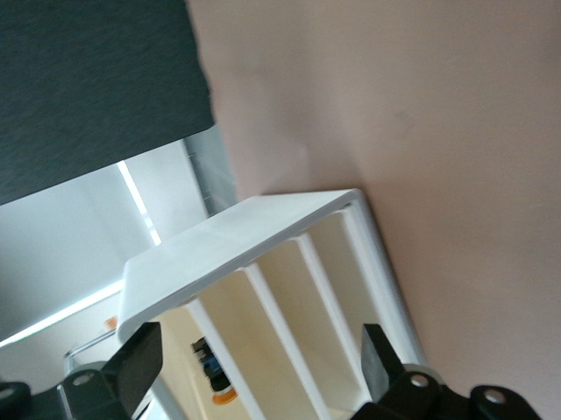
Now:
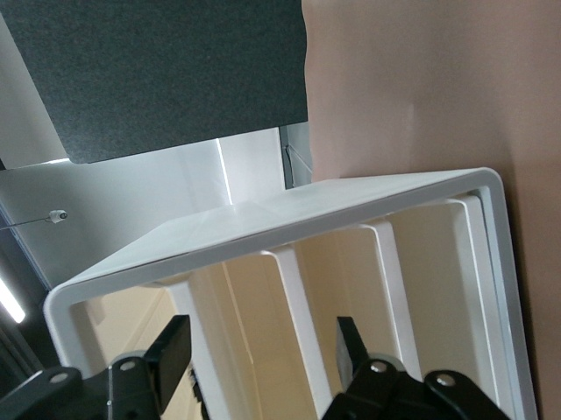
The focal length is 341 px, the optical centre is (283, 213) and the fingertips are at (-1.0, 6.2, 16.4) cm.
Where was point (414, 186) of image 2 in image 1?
[316, 208]
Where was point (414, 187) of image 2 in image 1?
[317, 209]
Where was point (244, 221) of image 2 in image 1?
[213, 250]
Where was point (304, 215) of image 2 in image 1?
[257, 241]
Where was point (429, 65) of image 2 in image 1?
[308, 119]
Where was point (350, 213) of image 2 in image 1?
[284, 233]
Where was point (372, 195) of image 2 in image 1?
[293, 218]
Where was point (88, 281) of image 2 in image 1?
[139, 314]
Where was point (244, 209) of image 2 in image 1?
[201, 238]
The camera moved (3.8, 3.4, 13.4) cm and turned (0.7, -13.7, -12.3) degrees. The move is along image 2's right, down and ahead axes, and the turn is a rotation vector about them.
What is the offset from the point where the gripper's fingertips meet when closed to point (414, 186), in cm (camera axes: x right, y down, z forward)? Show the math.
In image 1: (316, 208)
Lens distortion: small
Without the rotation = (316, 208) rotated by (-0.7, 13.7, 12.3) degrees = (401, 229)
Disparity in y = 229 - 186 = 43 px
Pixels from centre = 229 - 213 = 16 px
Depth = (focal length * move down - pixels from centre * move ahead) / disparity = (341 * 3.4 - 16 * 13.4) / 43 = (1159.4 - 214.4) / 43 = 945 / 43 = 22.0 cm
Right of the camera = (x - centre x) * depth / focal length = (414 - 283) * 22.0 / 341 = 8.5 cm
Down from the camera = (y - centre y) * depth / focal length = (186 - 213) * 22.0 / 341 = -1.7 cm
Offset = (right, down, depth) - fingertips = (8.5, -1.7, 22.0) - (-1.0, 6.2, 16.4) = (9.5, -7.9, 5.6) cm
If I closed now, would that point be between the fingertips? no
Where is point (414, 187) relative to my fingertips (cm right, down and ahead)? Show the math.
In image 1: (317, 209)
Lens distortion: small
Without the rotation = (317, 209) rotated by (-0.7, 13.7, 12.3) degrees = (402, 230)
Disparity in y = 230 - 187 = 43 px
Pixels from centre = 230 - 213 = 17 px
Depth = (focal length * move down - pixels from centre * move ahead) / disparity = (341 * 3.4 - 17 * 13.4) / 43 = (1159.4 - 227.8) / 43 = 931.6 / 43 = 21.7 cm
Right of the camera = (x - centre x) * depth / focal length = (414 - 283) * 21.7 / 341 = 8.3 cm
Down from the camera = (y - centre y) * depth / focal length = (187 - 213) * 21.7 / 341 = -1.7 cm
Offset = (right, down, depth) - fingertips = (8.3, -1.7, 21.7) - (-1.0, 6.2, 16.4) = (9.3, -7.9, 5.3) cm
If I closed now, would that point be between the fingertips? no
